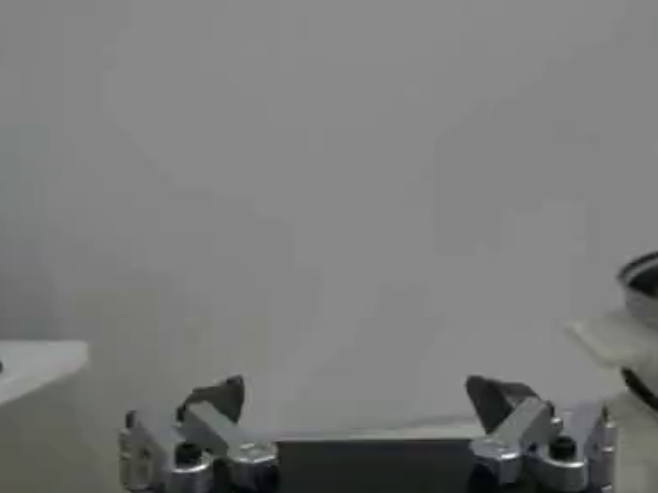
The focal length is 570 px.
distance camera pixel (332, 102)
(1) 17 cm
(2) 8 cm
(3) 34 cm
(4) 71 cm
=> 4
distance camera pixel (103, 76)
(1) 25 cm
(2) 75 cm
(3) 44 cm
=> 2
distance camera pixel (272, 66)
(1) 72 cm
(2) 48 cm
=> 1
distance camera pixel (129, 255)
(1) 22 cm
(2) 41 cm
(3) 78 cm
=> 3
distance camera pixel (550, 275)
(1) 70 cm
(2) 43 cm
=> 1
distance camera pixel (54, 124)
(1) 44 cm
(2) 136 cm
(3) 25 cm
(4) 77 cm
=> 4
